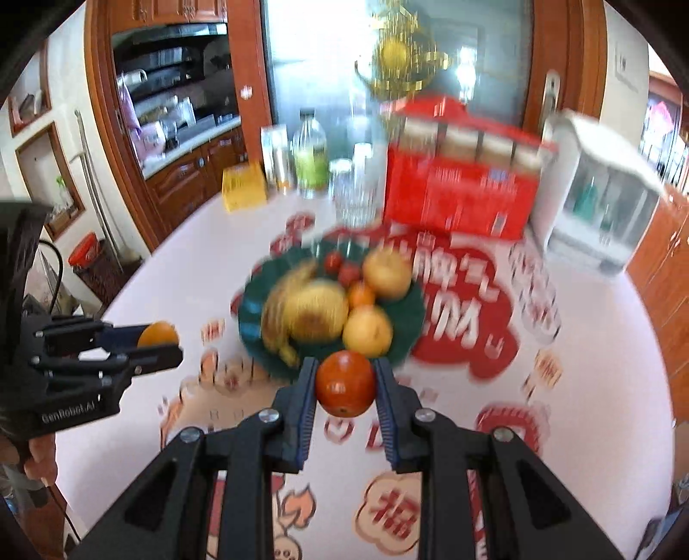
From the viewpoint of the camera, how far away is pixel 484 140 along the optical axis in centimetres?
32.9

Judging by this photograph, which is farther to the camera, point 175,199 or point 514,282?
point 175,199

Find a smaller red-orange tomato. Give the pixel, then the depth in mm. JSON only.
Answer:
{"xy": [344, 383], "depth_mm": 102}

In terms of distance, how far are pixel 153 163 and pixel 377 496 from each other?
4.958 ft

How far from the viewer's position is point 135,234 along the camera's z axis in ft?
3.397

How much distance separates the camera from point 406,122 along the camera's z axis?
1.126ft

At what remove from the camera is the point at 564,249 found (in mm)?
385

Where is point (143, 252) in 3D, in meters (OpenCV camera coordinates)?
(-1.118, -0.243, 1.124)

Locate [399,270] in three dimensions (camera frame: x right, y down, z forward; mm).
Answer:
(66, -32, 317)

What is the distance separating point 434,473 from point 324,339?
0.789 ft

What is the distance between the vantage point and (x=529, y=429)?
226 mm

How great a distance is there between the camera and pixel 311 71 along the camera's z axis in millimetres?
442

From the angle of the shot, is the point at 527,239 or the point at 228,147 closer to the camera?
the point at 527,239

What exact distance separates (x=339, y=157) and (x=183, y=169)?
112.6 cm

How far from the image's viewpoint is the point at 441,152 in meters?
0.350

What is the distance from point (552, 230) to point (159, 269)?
0.764 metres

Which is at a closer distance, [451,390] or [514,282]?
[451,390]

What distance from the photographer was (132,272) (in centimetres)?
113.0
